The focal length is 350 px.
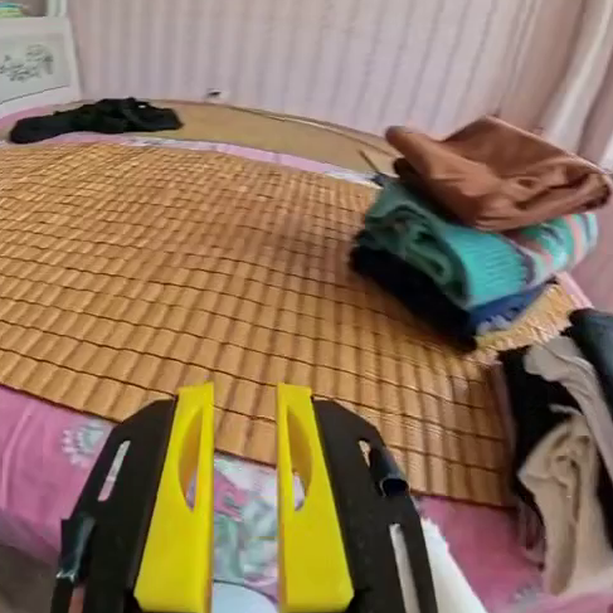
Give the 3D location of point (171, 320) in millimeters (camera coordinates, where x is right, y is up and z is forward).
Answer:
(-139, -11, 349)

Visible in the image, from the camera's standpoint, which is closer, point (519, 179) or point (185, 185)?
point (519, 179)

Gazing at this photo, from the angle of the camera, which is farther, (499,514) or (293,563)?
(499,514)

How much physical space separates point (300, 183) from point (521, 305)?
20.78 inches

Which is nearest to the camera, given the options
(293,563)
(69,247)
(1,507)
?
(293,563)

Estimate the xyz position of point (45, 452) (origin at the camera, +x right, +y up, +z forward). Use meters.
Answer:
(-0.202, -0.105, 0.207)

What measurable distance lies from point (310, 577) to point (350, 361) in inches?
12.45

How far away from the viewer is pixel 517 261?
389 millimetres

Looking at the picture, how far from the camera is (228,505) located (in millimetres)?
223

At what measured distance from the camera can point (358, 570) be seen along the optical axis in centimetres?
5.5

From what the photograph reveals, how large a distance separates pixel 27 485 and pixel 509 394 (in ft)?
1.56

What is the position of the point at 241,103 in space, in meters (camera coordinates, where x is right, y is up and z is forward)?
(-0.287, 1.037, 1.658)

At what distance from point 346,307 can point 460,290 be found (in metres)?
0.14

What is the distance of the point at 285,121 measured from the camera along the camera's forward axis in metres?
1.50

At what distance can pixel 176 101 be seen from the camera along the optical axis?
158.3 centimetres

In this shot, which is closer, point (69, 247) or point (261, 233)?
point (69, 247)

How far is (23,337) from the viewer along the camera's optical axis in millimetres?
283

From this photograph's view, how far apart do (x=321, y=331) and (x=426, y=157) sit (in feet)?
0.90

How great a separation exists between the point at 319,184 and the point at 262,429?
68.0cm

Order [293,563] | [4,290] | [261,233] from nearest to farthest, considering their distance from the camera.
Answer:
[293,563] < [4,290] < [261,233]

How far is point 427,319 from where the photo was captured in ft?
1.51

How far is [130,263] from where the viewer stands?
42.0 centimetres

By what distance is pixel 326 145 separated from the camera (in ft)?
4.03
